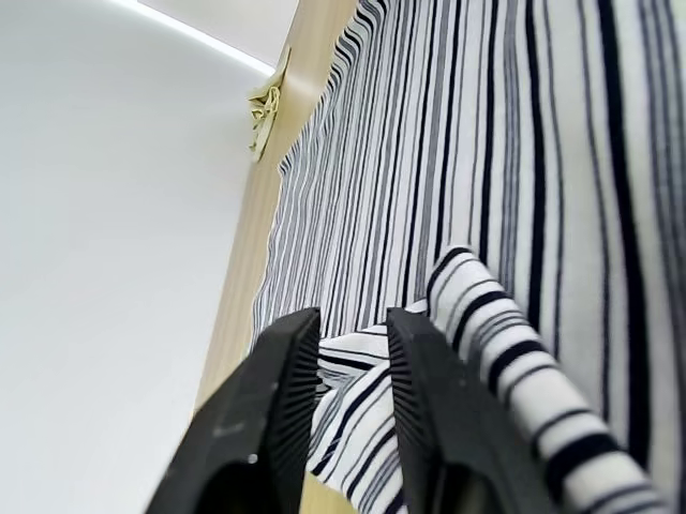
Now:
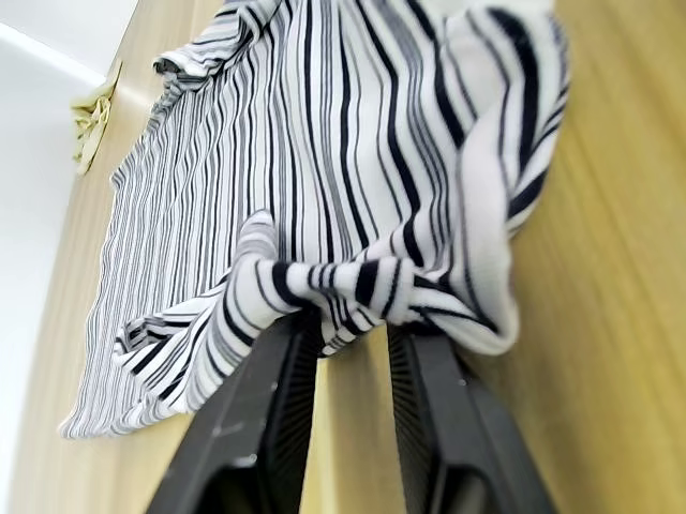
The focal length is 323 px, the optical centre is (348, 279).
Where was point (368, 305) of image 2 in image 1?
moved
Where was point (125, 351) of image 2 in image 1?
hidden
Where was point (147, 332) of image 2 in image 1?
hidden
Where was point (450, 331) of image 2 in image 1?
moved
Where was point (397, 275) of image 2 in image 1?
moved
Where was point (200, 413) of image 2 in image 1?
on the gripper
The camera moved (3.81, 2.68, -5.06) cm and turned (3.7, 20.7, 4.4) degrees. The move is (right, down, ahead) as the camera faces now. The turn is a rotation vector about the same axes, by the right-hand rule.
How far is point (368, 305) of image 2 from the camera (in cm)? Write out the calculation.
Same point in image 1: it moved, so can't triangulate
Depth by eye ≈ 7.0 cm
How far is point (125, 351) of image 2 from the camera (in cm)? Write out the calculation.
Same point in image 1: hidden, so can't triangulate
Depth by eye ≈ 20.8 cm
